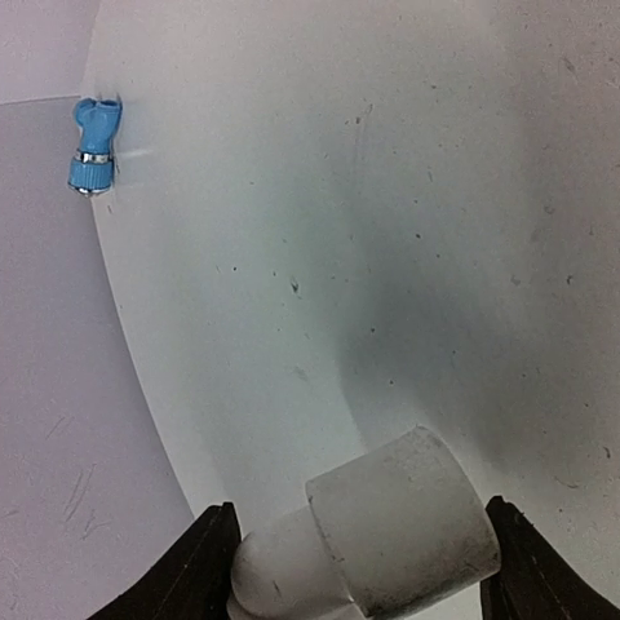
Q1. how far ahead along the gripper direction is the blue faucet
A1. 25.1 cm.

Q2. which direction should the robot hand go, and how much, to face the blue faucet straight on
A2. Translate 22.1 cm left and 7.6 cm up.

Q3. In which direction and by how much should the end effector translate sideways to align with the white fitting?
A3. Should be 0.5 cm right.

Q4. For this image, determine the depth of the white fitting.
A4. Close to 7.5 cm.

